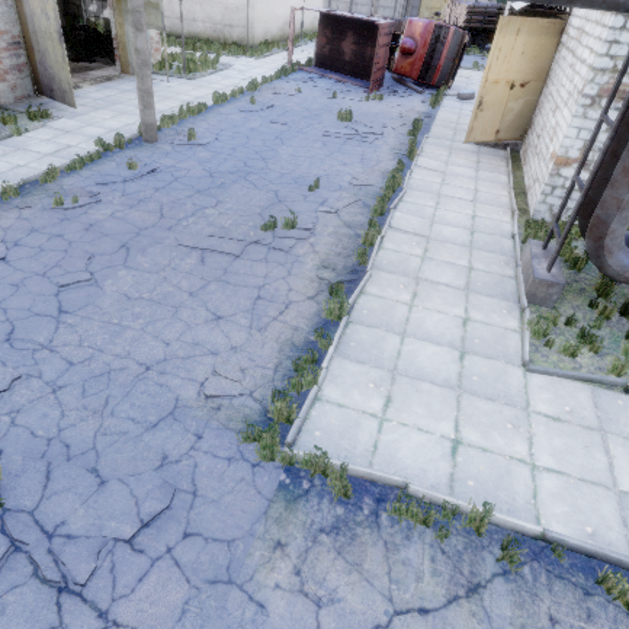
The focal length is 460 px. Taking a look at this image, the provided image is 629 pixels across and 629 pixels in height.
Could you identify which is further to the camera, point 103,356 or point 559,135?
point 559,135

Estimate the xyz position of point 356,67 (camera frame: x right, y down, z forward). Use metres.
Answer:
(2.35, -14.00, 26.42)

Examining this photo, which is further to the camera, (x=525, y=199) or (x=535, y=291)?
(x=525, y=199)

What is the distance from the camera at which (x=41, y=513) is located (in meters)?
4.94

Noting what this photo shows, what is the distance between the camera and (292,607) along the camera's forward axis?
4.50m

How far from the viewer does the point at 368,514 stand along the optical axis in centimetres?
537

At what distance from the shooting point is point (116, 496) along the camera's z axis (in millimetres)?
5159

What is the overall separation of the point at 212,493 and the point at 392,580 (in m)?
2.16

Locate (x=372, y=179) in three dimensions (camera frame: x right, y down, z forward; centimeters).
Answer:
(174, -409, 1413)

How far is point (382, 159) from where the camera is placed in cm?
1579

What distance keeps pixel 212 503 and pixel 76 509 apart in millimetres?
1478

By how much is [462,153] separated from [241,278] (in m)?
11.8

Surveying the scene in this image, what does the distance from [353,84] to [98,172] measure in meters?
17.3

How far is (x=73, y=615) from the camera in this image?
4233 mm

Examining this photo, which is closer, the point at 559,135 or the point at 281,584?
the point at 281,584

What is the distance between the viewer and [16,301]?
7.78 m

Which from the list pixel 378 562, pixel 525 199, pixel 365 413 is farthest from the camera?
pixel 525 199

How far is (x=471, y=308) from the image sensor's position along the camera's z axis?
9.02 meters

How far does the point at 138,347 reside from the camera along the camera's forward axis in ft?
23.6

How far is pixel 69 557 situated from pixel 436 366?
5567 millimetres

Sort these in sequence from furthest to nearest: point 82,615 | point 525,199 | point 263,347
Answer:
point 525,199, point 263,347, point 82,615

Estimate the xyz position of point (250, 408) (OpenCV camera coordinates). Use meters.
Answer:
(-0.90, 1.31, 6.44)

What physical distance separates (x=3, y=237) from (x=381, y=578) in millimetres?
9494
